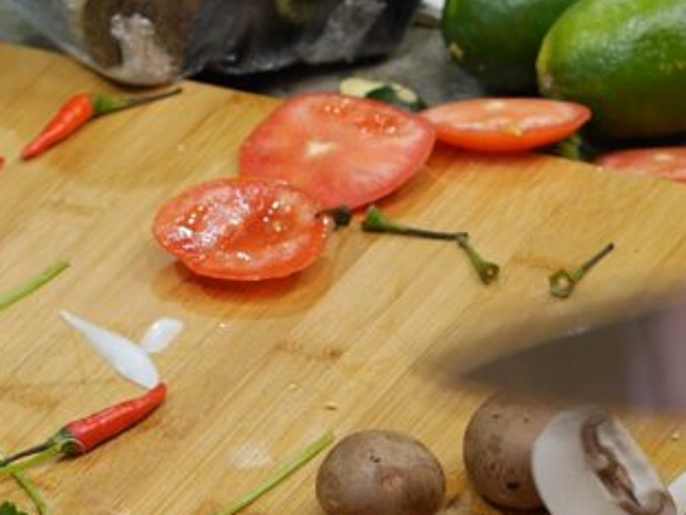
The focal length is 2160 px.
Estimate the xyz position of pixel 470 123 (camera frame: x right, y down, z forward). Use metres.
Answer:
(0.13, -0.14, 2.21)

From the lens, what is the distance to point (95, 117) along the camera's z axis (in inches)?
90.3

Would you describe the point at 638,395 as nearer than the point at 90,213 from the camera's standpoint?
Yes

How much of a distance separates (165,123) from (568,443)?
2.42 ft

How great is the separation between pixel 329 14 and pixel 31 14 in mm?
340

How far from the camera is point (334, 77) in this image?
8.16 ft

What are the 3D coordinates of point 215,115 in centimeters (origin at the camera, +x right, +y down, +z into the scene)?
(-13, -15, 229)

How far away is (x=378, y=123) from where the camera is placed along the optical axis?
7.28 feet

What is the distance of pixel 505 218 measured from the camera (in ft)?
6.98

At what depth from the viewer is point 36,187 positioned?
7.22ft

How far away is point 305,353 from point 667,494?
39cm

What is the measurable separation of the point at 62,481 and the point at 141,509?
81mm

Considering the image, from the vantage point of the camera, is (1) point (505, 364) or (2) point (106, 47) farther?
(2) point (106, 47)

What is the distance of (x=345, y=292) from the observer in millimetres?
2040

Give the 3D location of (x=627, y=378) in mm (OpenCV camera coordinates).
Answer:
(215, 91, 1635)

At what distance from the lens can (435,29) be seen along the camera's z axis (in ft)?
8.54

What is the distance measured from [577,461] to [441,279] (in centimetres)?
38

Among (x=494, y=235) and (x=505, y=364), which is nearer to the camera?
(x=505, y=364)

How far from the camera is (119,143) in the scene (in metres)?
2.26

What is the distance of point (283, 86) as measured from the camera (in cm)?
247

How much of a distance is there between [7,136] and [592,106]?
2.02ft
